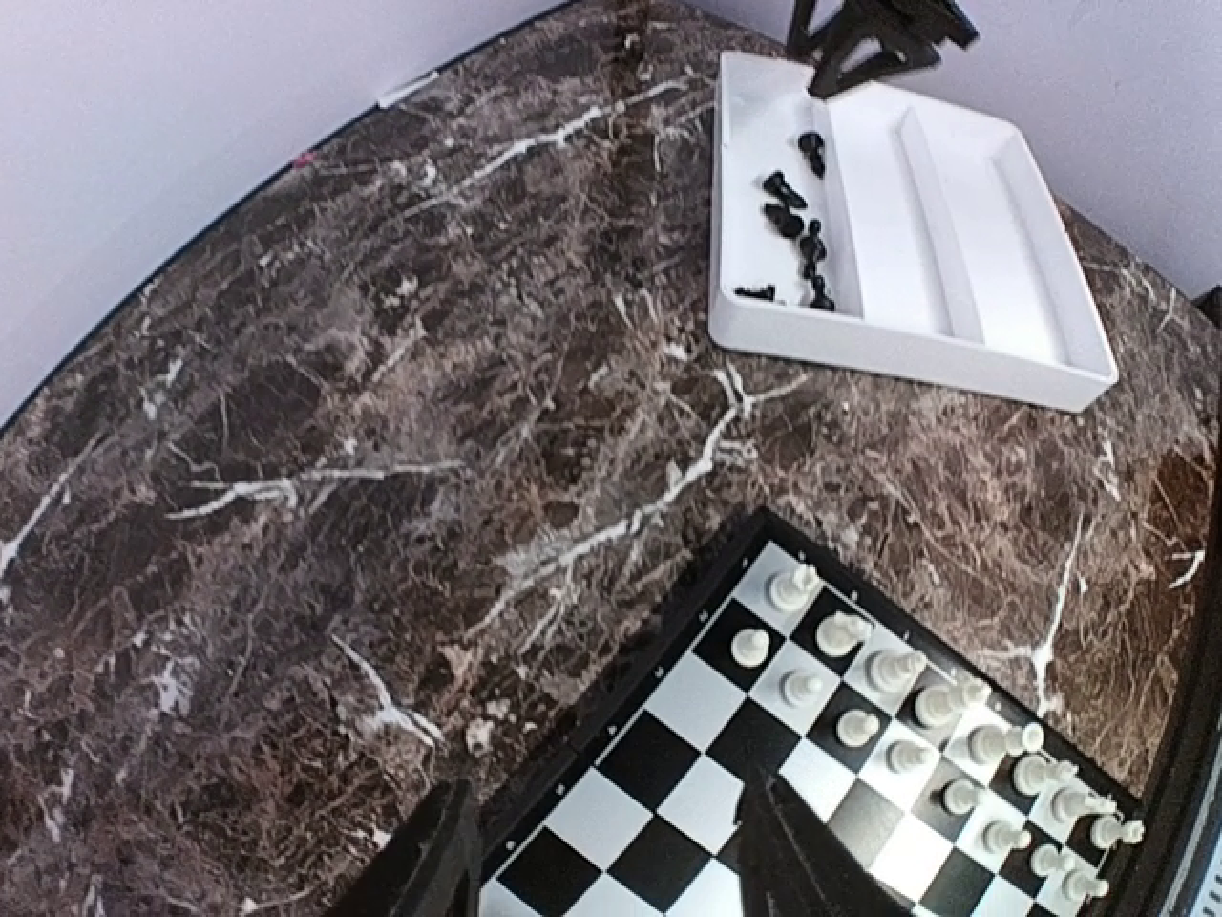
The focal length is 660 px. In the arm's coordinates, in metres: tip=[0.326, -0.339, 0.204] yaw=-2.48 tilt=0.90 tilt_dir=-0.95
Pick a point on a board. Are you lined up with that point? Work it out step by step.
Board: pixel (625, 831)
Where the gripper would land if it went straight down: (587, 791)
Error right in the image ≈ 0.016 m
Error up in the image ≈ -0.017 m
Image right, in the arm's axes = (cos(yaw), sin(yaw)) = (cos(-2.48), sin(-2.48)) = (-0.789, -0.614)
Image up, in the arm's axes = (-sin(yaw), cos(yaw)) = (0.614, -0.789)
Move = error right × image right + error up × image up = 0.016 × (-0.789, -0.614) + (-0.017) × (0.614, -0.789) = (-0.023, 0.004) m
Target = tip + move = (0.326, -0.339) + (-0.023, 0.004) = (0.303, -0.335) m
Distance to move = √((-0.023)² + 0.004²) = 0.023 m
Lined up (within 0.02 m)? 0.023 ≥ 0.02, so no
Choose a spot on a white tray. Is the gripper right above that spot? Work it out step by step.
White tray: pixel (957, 285)
Where the gripper would land if it went straight down: (587, 791)
Error right in the image ≈ 0.240 m
Error up in the image ≈ 0.277 m
Image right, in the arm's axes = (cos(yaw), sin(yaw)) = (cos(-2.48), sin(-2.48)) = (-0.789, -0.614)
Image up, in the arm's axes = (-sin(yaw), cos(yaw)) = (0.614, -0.789)
Move = error right × image right + error up × image up = 0.240 × (-0.789, -0.614) + 0.277 × (0.614, -0.789) = (-0.019, -0.366) m
Target = tip + move = (0.326, -0.339) + (-0.019, -0.366) = (0.307, -0.705) m
Distance to move = √((-0.019)² + (-0.366)²) = 0.366 m
Lined up (within 0.02 m)? 0.366 ≥ 0.02, so no
